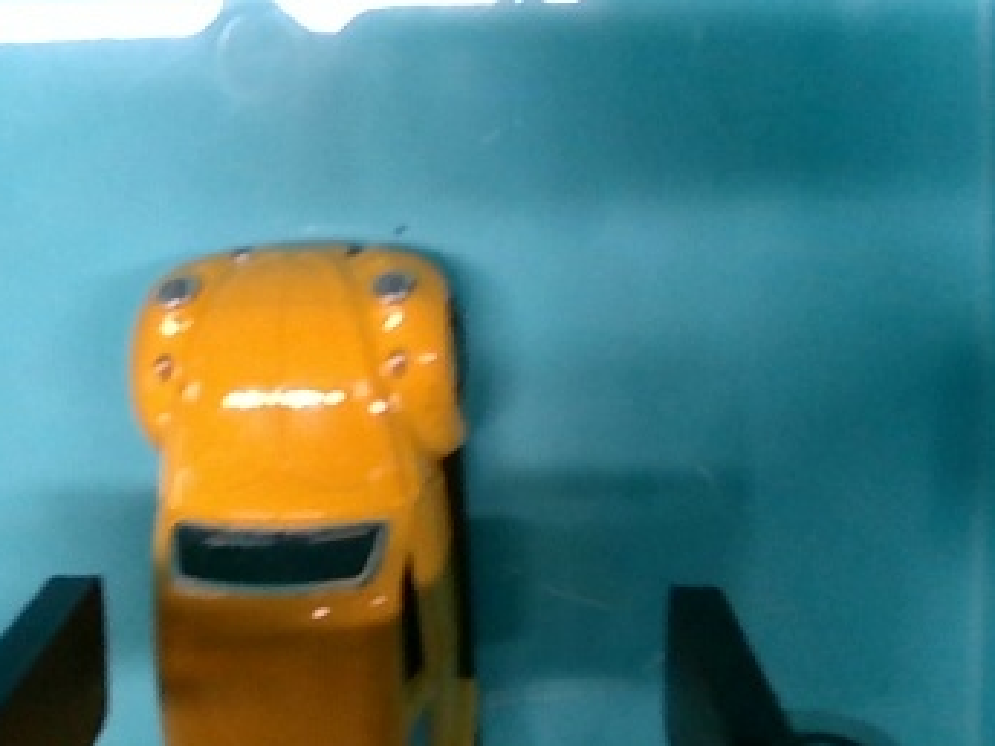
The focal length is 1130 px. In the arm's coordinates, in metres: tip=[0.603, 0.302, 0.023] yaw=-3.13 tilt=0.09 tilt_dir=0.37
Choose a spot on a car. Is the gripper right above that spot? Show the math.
Car: at (296, 371)
Going straight down, the gripper lands at: (387, 664)
Gap right in the image ≈ -0.011 m
Gap up in the image ≈ 0.044 m
Image right, in the arm's axes = (cos(yaw), sin(yaw)) = (cos(-3.13), sin(-3.13)) = (-1.000, -0.012)
Image up, in the arm's axes = (-sin(yaw), cos(yaw)) = (0.012, -1.000)
Move = gap right · image right + gap up · image up = -0.011 · (-1.000, -0.012) + 0.044 · (0.012, -1.000) = (0.012, -0.044) m
New position = tip + move = (0.603, 0.302) + (0.012, -0.044) = (0.615, 0.258) m
Length of the move = √(0.012² + (-0.044)²) = 0.046 m
Lined up (within 0.02 m)? 0.046 ≥ 0.02, so no
